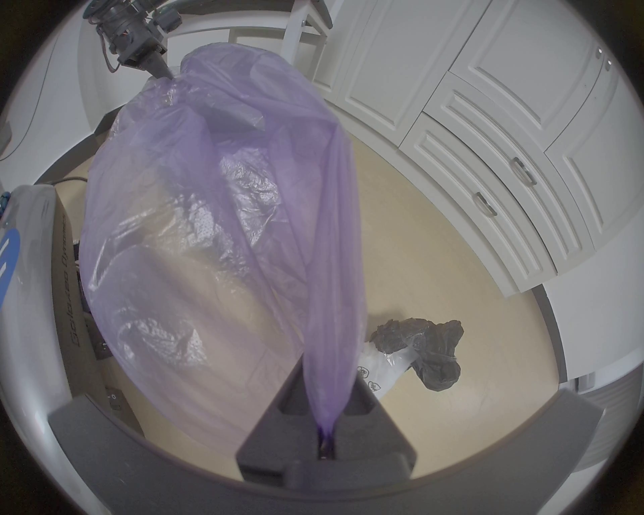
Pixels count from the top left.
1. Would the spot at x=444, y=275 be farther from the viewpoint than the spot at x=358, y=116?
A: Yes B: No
B
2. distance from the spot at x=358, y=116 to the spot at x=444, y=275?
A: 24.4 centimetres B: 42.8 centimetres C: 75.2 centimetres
C
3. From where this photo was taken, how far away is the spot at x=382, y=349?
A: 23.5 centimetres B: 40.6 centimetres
A
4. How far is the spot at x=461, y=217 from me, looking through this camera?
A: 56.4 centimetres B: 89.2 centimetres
A
